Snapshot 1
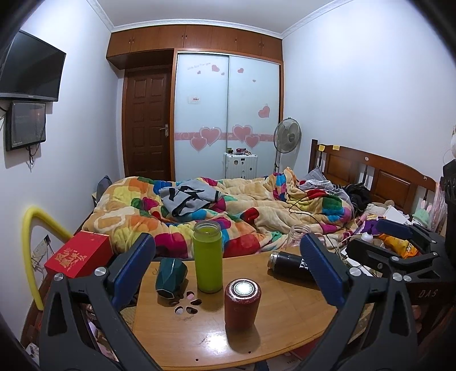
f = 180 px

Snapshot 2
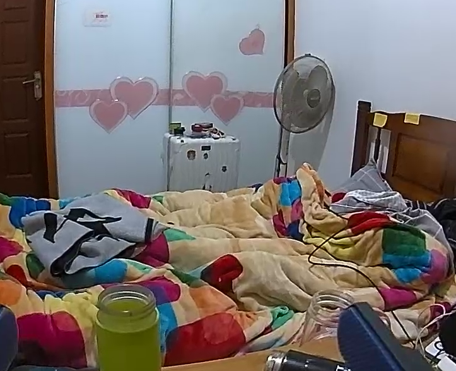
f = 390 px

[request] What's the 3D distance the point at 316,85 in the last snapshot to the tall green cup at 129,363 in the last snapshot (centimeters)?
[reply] 194.4 centimetres.
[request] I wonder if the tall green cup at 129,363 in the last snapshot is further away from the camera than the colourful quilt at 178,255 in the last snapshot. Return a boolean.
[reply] False
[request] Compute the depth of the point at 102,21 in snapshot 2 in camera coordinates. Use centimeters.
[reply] 207.2 centimetres.
